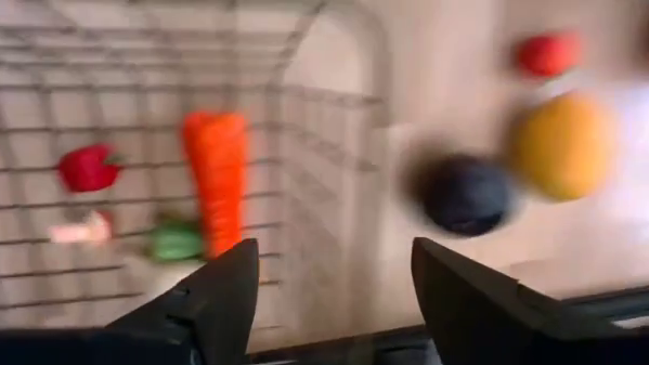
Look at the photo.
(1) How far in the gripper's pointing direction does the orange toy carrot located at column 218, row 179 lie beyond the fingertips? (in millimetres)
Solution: around 115 mm
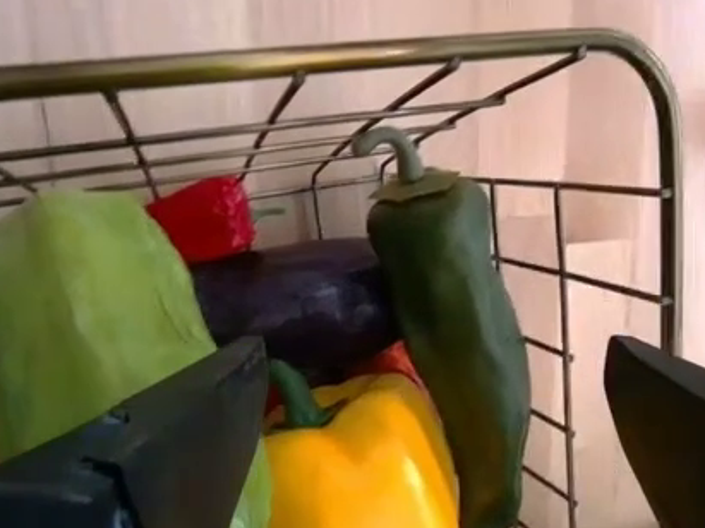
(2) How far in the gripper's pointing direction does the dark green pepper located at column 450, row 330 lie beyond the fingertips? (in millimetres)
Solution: around 48 mm
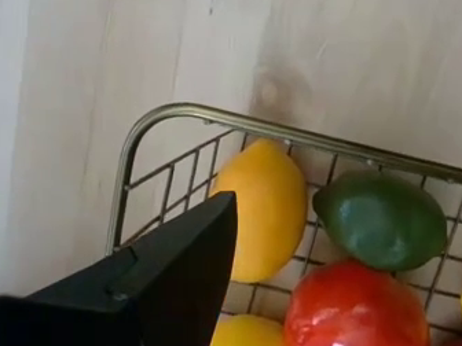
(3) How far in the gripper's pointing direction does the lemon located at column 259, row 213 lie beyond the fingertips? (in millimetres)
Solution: around 105 mm
